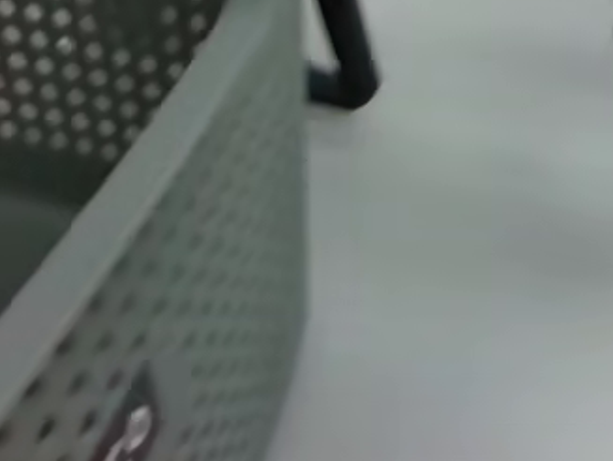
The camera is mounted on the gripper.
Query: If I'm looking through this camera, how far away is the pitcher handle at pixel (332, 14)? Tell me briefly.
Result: Roughly 423 mm from the viewpoint.
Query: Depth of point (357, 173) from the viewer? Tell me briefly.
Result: Roughly 450 mm from the viewpoint.
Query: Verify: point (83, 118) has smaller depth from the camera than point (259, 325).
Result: nope
